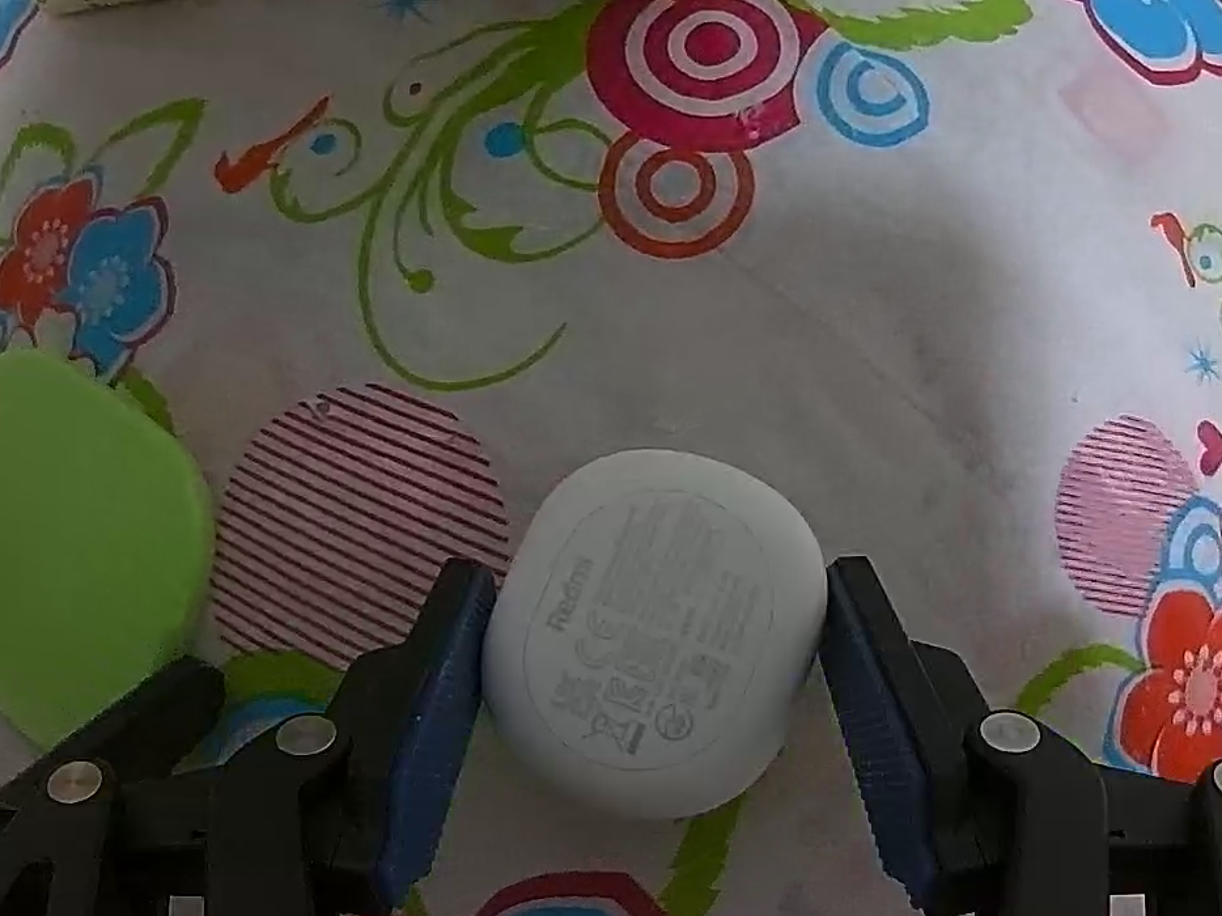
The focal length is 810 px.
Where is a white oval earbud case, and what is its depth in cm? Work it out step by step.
Position in the image: (648, 632)
Opposite edges: (504, 580), (801, 686)
Size in the image = √((801 - 504)² + (686 - 580)²) = 315 px
True size ≈ 4.3 cm
Depth = focal length × true size / size in the image = 810 × 4.3 / 315 = 11.1 cm
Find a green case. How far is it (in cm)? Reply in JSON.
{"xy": [59, 541], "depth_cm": 12.9}
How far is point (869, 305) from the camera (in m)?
0.147
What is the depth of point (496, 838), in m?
0.118
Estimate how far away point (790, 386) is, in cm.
14.2
